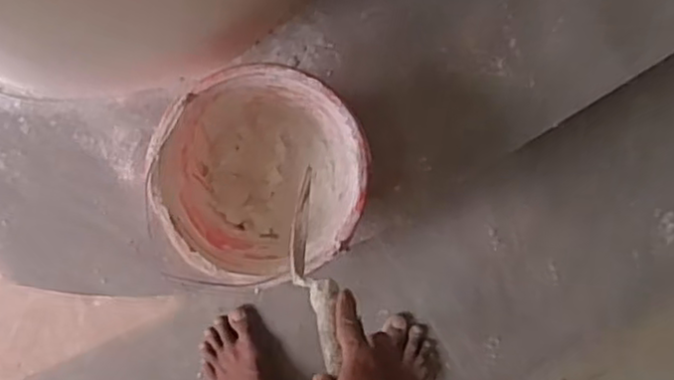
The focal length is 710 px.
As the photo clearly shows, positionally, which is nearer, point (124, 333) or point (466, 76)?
point (466, 76)

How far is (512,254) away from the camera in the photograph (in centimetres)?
113.0

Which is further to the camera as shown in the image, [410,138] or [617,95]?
[617,95]

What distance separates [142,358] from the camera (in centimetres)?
114.6

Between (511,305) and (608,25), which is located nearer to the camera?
(608,25)

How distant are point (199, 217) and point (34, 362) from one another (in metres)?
0.48

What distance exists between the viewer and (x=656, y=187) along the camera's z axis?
1.13 m

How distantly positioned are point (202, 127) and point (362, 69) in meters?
0.23

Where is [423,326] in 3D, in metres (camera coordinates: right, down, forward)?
(0.140, 0.221, 1.144)

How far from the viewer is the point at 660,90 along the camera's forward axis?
106.9 cm

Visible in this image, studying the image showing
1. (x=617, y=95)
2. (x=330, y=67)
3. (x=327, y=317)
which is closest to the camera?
(x=327, y=317)

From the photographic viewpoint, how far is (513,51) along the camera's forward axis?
0.93 meters

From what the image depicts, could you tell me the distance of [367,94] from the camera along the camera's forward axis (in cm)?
95.5

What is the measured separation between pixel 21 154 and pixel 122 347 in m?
0.37

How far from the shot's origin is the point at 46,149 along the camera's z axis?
0.93 m

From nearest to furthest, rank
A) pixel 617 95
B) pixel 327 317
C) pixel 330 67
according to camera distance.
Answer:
1. pixel 327 317
2. pixel 330 67
3. pixel 617 95

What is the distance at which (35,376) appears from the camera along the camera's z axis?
1.13 m

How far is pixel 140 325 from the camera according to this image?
1.14 metres

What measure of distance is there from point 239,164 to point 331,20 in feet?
0.74

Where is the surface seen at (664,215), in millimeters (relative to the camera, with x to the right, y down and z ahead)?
(527, 41, 1140)

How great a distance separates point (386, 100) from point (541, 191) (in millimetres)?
309

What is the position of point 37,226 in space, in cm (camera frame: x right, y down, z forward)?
(-39.8, 4.8, 94.0)

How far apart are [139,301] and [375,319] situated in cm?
37.7
